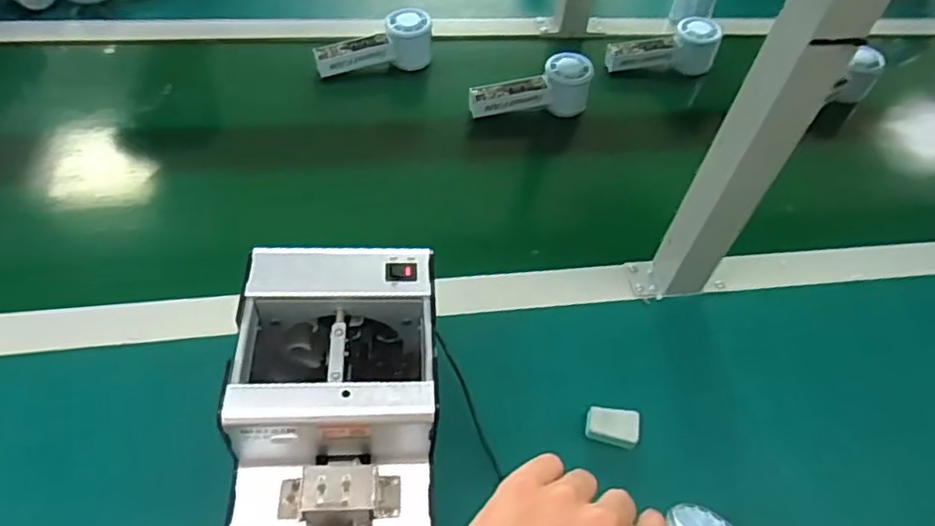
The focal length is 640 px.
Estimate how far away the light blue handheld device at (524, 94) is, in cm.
77.9
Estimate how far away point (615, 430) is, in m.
0.513
